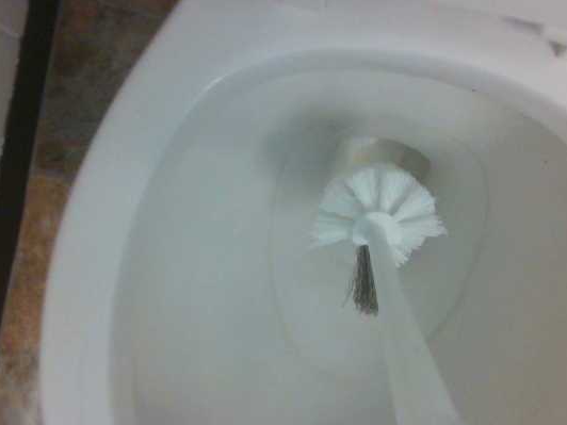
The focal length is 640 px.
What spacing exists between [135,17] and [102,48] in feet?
0.160

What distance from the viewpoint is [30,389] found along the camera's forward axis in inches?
29.32

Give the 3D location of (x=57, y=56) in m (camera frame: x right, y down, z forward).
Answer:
(-0.245, -0.169, 0.708)

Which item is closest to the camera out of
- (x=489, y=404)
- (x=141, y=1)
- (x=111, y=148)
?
(x=111, y=148)

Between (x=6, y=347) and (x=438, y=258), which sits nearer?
(x=438, y=258)

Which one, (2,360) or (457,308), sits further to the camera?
(2,360)

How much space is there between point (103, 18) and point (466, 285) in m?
0.470

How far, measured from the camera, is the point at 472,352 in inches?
18.46

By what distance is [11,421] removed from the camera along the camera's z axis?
0.757 meters

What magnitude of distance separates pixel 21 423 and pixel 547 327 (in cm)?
60.4

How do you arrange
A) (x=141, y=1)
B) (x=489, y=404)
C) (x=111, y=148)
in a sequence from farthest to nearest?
(x=141, y=1) > (x=489, y=404) > (x=111, y=148)

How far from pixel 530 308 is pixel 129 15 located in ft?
1.643

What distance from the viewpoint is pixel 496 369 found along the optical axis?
44.9 centimetres

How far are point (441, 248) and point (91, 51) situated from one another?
0.435m

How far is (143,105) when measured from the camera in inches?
13.25

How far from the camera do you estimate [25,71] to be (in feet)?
2.323

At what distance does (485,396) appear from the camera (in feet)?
1.460

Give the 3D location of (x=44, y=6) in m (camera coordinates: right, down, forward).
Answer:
(-0.258, -0.222, 0.707)

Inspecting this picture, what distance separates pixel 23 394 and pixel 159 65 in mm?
550

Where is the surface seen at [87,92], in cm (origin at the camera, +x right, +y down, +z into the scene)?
(-21.2, -13.1, 70.8)

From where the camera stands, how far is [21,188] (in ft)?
2.361

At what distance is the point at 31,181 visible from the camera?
72.3cm

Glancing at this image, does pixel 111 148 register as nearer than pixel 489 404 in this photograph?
Yes
